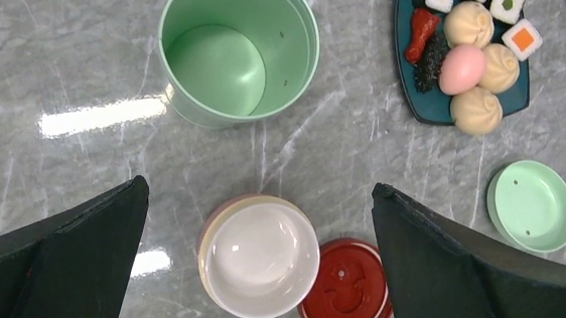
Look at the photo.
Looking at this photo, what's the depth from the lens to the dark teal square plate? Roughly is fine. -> 45 cm
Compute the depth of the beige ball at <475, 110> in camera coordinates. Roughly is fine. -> 44 cm
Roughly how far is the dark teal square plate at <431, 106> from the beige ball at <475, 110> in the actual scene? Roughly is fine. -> 5 cm
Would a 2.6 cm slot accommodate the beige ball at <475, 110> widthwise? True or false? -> False
